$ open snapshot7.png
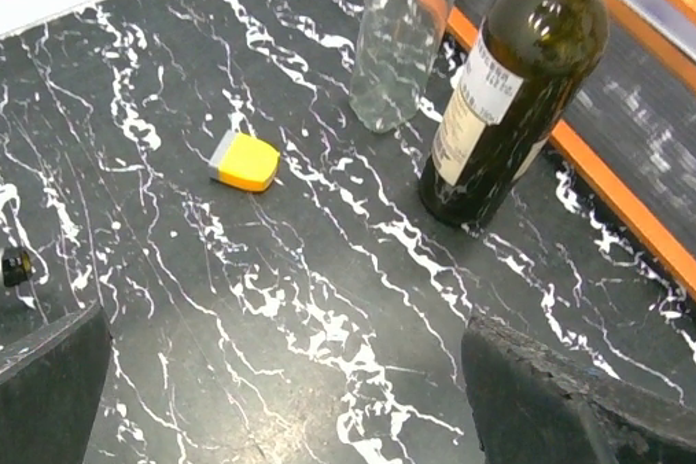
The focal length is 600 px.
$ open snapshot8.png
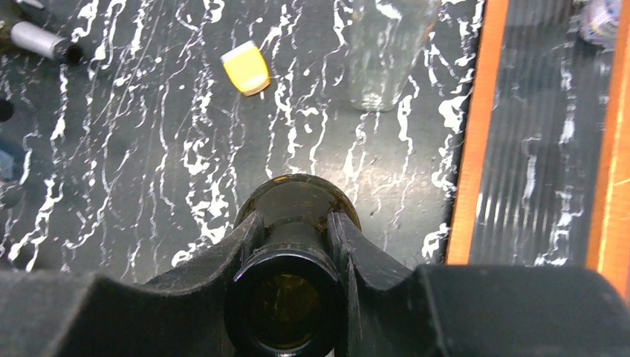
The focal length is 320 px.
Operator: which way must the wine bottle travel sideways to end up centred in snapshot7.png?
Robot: left
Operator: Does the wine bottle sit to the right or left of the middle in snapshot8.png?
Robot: left
